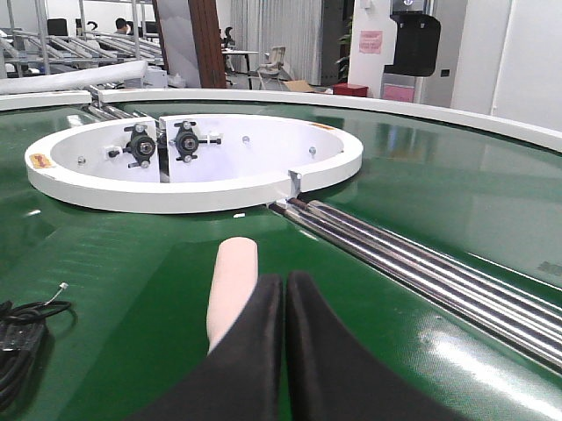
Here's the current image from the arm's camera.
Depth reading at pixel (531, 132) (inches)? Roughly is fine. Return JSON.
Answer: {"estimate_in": 44}
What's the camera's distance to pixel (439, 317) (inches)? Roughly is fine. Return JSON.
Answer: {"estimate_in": 17}
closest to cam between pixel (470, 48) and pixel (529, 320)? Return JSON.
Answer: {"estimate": "pixel (529, 320)"}
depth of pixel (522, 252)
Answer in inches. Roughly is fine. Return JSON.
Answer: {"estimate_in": 22}
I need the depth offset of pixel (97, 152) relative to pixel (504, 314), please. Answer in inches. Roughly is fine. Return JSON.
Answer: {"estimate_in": 21}
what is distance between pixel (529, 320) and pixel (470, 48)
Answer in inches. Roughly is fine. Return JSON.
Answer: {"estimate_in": 133}
